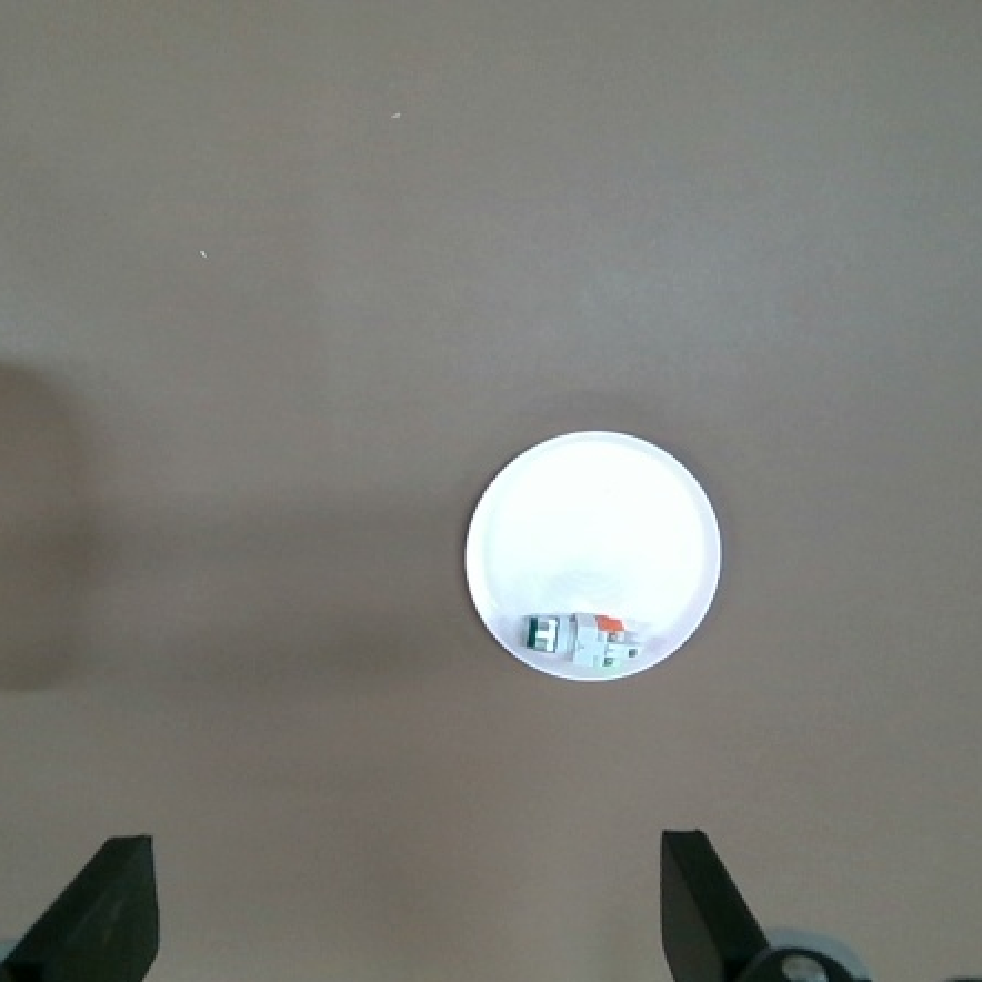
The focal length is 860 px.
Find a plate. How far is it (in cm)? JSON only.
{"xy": [596, 523], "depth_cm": 63.1}
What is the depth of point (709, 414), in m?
0.620
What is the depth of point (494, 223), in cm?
60.3
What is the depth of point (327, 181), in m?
0.603
